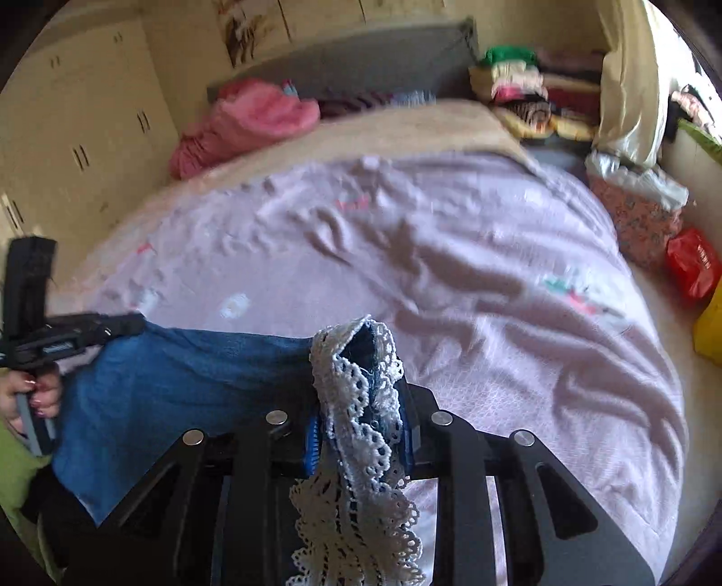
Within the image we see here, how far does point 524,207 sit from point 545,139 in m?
1.139

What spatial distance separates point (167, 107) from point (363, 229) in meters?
3.243

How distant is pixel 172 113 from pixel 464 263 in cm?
333.4

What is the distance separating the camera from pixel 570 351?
0.153 meters

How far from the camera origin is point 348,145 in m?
0.765

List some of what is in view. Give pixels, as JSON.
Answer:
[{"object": "lace hem", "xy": [357, 451]}, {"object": "denim", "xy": [181, 383]}]

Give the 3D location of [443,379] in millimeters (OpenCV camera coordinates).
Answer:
(58, 56, 175)

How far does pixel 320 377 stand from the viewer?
8.9 centimetres

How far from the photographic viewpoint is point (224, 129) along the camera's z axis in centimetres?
105.9

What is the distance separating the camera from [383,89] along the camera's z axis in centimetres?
148.1

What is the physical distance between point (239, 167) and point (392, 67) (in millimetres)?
1305

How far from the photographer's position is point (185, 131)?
1302mm

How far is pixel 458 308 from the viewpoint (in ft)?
0.674

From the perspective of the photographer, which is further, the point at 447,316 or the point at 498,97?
the point at 498,97

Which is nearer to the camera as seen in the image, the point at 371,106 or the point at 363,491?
the point at 363,491

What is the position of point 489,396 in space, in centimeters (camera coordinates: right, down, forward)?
(8.7, 6.7, 16.1)

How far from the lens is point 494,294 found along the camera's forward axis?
198 millimetres

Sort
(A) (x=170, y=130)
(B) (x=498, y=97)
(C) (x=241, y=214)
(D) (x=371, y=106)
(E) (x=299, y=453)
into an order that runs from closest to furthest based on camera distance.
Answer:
(E) (x=299, y=453)
(C) (x=241, y=214)
(B) (x=498, y=97)
(D) (x=371, y=106)
(A) (x=170, y=130)
